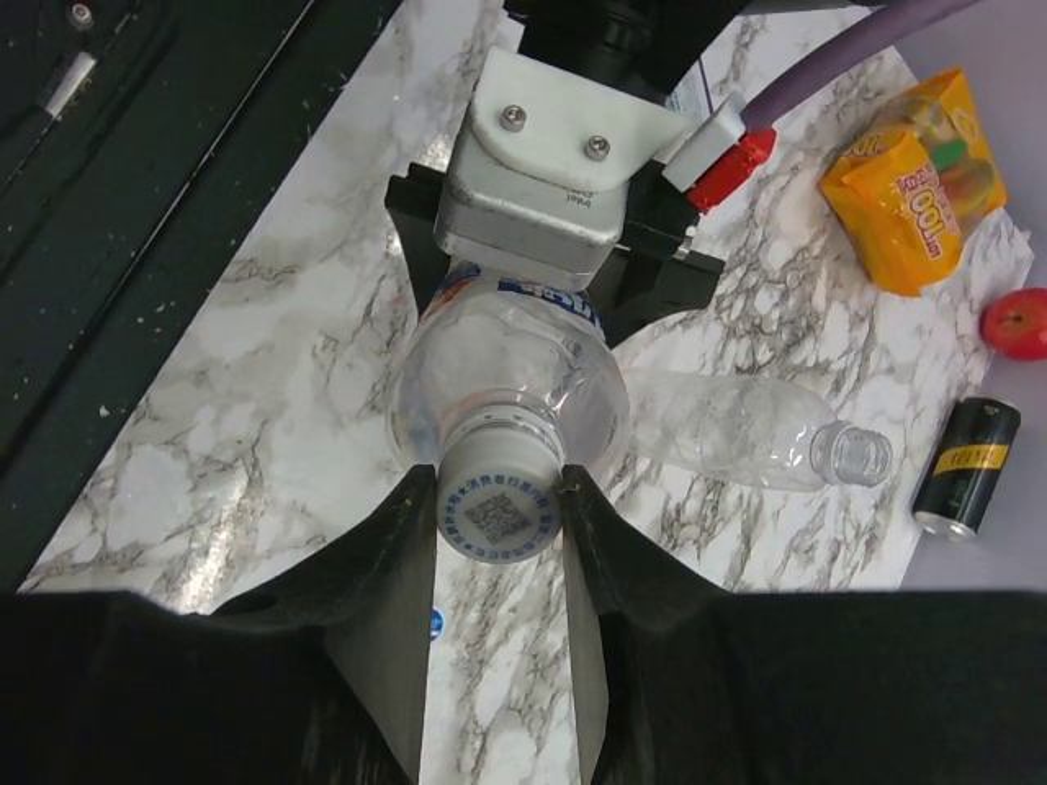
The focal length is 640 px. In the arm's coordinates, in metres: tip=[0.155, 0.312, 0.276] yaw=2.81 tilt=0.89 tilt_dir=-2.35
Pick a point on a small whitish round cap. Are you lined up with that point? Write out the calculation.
Small whitish round cap: at (499, 475)
Going straight down, the gripper lands at: (501, 480)
Offset right in the image ≈ -0.007 m
Offset up in the image ≈ 0.004 m
Image right, in the arm's axes = (cos(yaw), sin(yaw)) = (cos(2.81), sin(2.81)) = (-0.946, 0.326)
Image up, in the arm's axes = (-sin(yaw), cos(yaw)) = (-0.326, -0.946)
Move = offset right · image right + offset up · image up = -0.007 · (-0.946, 0.326) + 0.004 · (-0.326, -0.946) = (0.005, -0.006) m
New position = tip + move = (0.155, 0.312) + (0.005, -0.006) = (0.160, 0.306) m
Length of the move = √(0.005² + (-0.006)²) = 0.008 m
Lined up (within 0.02 m)? 0.008 < 0.02, so yes
